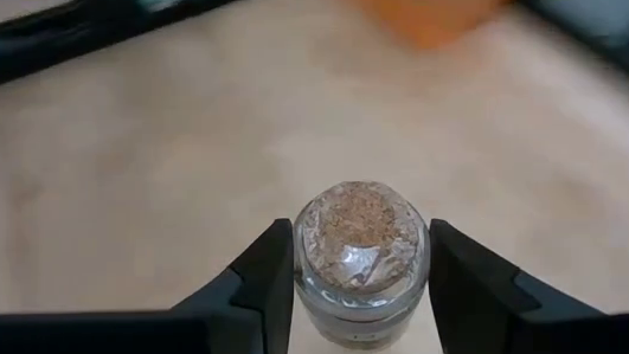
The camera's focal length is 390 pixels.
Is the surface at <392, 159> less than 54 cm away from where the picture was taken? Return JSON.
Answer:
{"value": true}
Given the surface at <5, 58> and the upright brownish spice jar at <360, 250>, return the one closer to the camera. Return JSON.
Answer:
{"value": "upright brownish spice jar at <360, 250>"}
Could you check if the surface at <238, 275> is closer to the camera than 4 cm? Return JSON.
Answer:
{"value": false}
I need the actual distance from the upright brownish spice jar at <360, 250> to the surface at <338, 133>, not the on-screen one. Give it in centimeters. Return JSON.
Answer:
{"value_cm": 23.0}
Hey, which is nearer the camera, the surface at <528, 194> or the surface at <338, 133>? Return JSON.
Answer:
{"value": "surface at <528, 194>"}
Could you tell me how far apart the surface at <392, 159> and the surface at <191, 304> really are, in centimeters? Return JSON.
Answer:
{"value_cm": 25.4}
